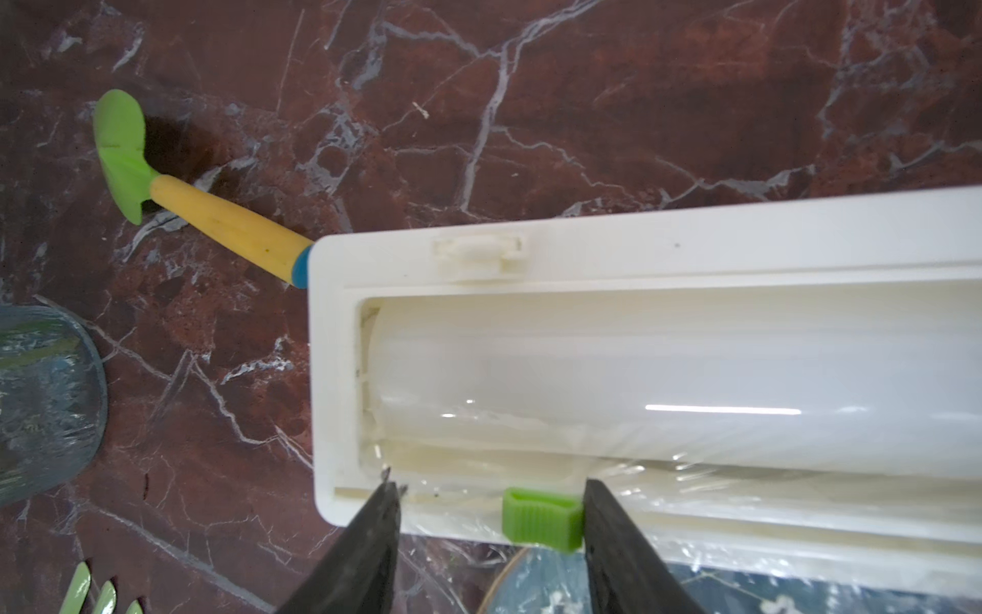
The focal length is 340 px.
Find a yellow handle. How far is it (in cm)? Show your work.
Pixel: (267, 244)
Edges: (217, 241), (235, 205)
Size in the image = √((235 - 217)² + (241 - 205)²) = 40 px
Actual size ≈ 2.1 cm
Distance = focal length · actual size / size in the image = 340 · 2.1 / 40 = 17.9 cm
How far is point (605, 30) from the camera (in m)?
0.17
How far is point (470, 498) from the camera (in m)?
0.11
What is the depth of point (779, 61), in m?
0.15
